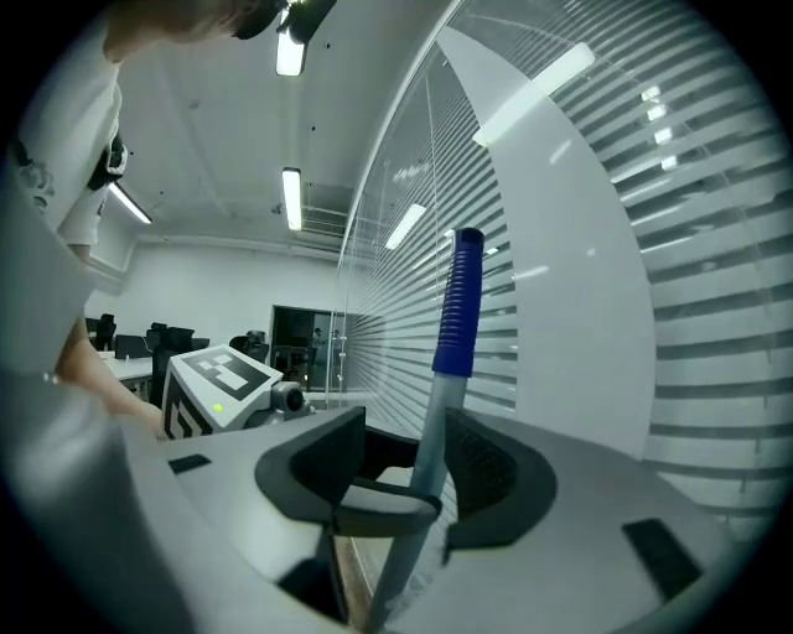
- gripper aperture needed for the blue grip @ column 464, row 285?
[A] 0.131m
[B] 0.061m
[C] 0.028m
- [C]
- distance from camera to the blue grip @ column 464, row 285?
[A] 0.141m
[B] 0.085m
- [A]
